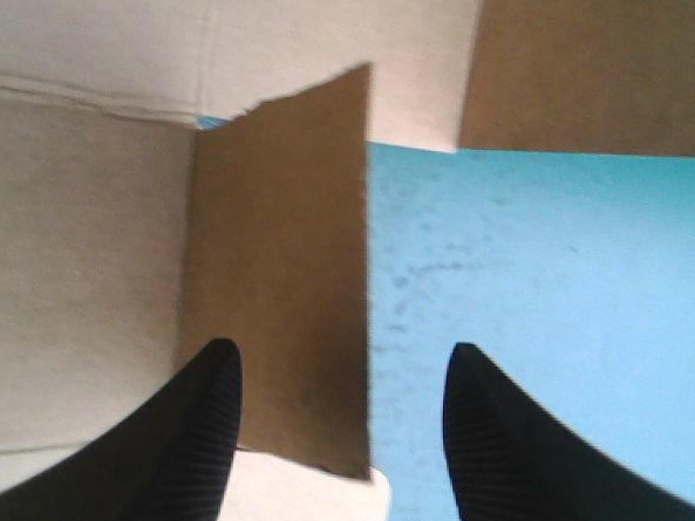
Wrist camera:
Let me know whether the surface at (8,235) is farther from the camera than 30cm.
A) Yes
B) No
B
